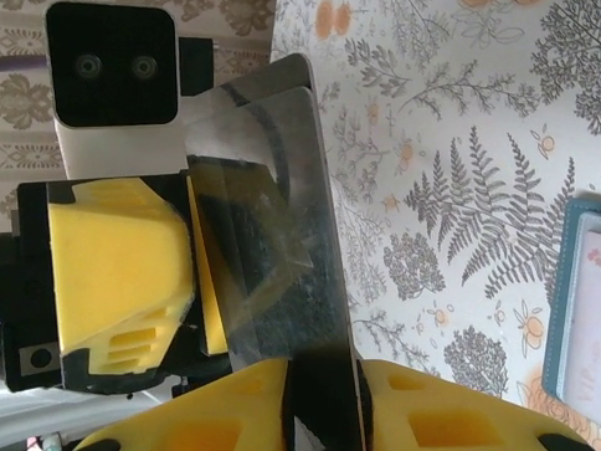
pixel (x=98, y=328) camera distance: 104 mm
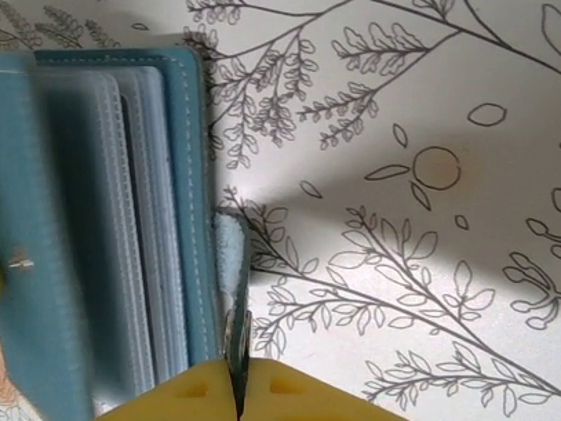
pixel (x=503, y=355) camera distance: 115 mm
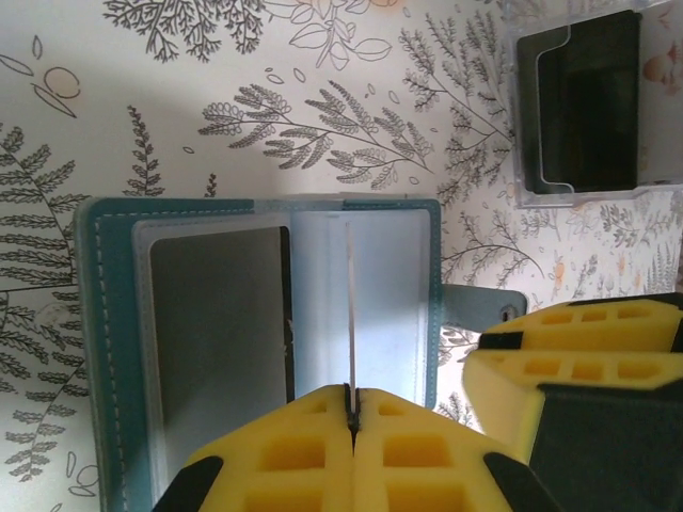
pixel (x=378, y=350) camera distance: 169 mm
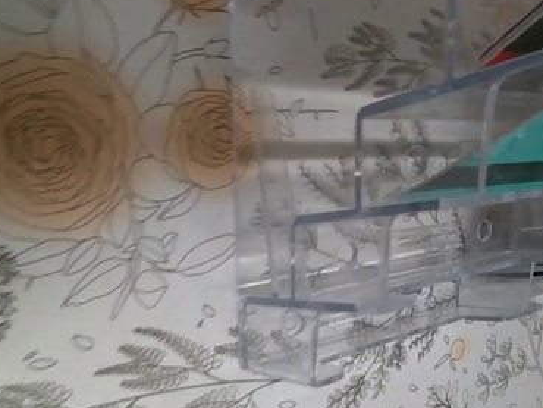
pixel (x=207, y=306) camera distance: 154 mm
